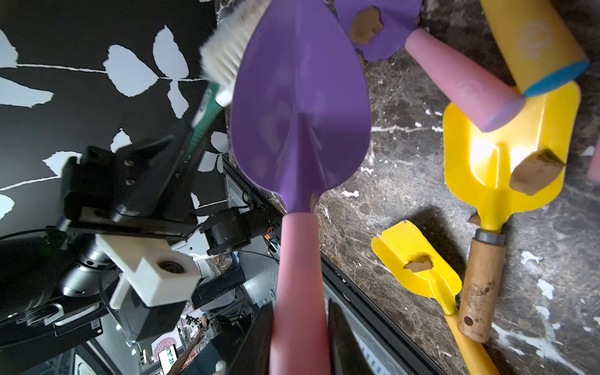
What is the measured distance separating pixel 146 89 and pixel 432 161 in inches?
25.16

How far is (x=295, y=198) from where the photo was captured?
0.321 ft

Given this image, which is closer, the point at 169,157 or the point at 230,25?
the point at 230,25

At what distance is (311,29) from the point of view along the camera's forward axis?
9.6cm

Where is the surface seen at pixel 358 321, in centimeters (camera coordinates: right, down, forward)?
(10.5, 20.4, 35.7)

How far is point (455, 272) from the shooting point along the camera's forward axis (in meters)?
0.22

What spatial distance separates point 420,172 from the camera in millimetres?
218

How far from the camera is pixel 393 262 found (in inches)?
10.03

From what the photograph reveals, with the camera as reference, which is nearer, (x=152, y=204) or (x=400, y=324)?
(x=152, y=204)

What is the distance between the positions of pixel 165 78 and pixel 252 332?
64.9cm

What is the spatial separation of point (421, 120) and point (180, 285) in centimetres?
24.4

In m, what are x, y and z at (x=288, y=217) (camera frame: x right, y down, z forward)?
(-0.004, 0.010, 0.096)

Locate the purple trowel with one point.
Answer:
(299, 97)

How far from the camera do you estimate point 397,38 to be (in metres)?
0.20

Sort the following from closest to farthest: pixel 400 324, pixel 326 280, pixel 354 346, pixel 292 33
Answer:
pixel 354 346, pixel 292 33, pixel 400 324, pixel 326 280

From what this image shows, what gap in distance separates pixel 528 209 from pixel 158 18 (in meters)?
0.71

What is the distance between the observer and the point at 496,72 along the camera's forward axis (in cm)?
15.7

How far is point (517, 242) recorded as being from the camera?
0.17 m
